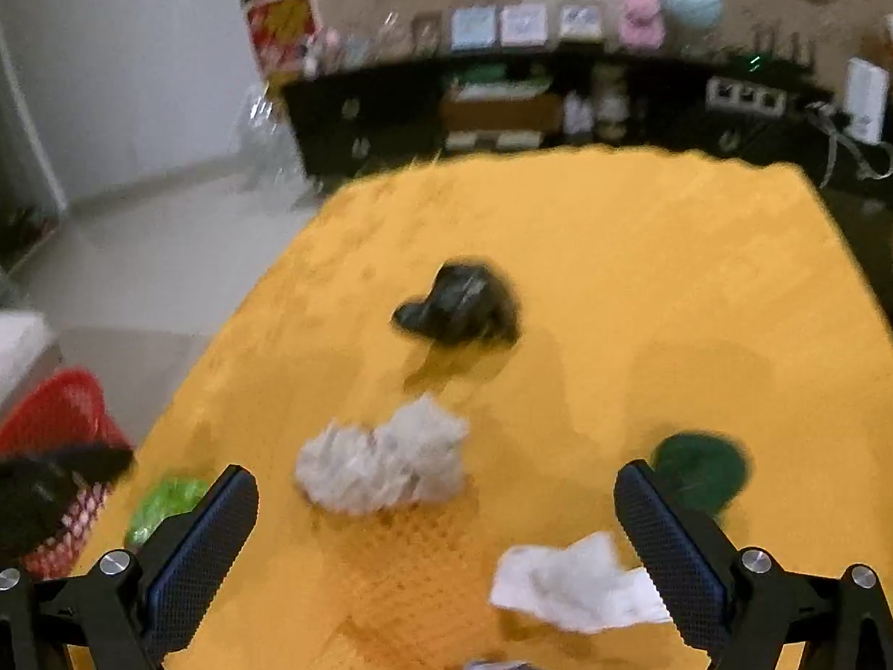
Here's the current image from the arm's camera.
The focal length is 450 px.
**Question:** Suppose this photo were printed on window glass so it reads correctly from indoors. Seen from outdoors, is the green wad at (698, 468) to the left or right of the grey crumpled paper wad at (383, 461)?
**Answer:** left

**Question:** Which direction, right or left, should a viewer glance to move from the green wad at (698, 468) over to the grey crumpled paper wad at (383, 461) in this picture?
**Answer:** left

